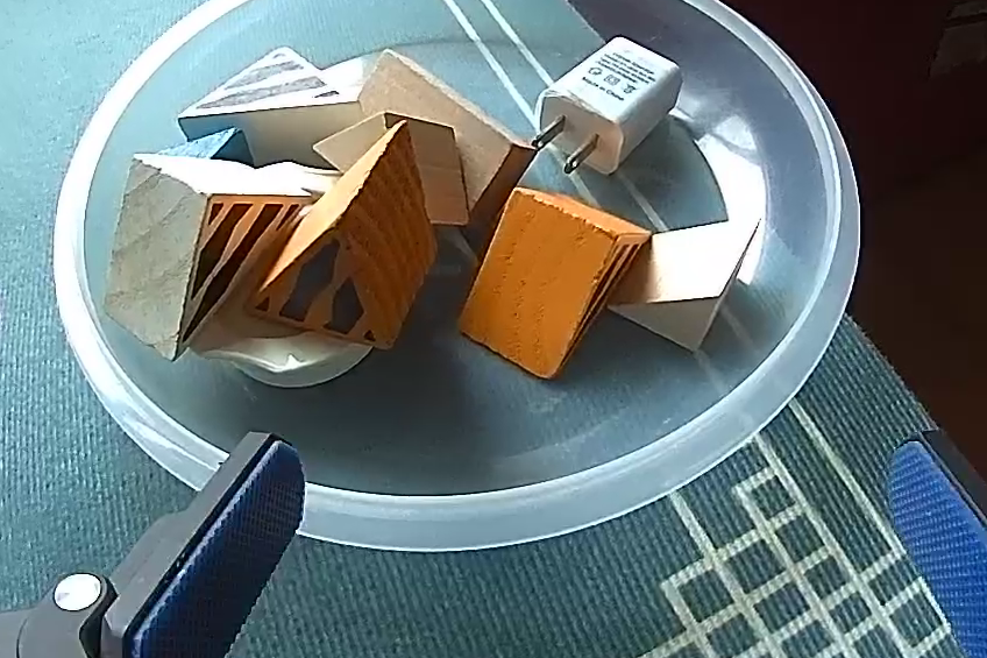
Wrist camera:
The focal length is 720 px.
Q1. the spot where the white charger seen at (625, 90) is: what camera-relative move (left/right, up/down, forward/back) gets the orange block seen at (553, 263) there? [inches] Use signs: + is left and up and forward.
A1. [-0.7, 2.0, 1.8]

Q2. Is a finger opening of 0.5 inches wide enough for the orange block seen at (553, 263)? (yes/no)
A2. no

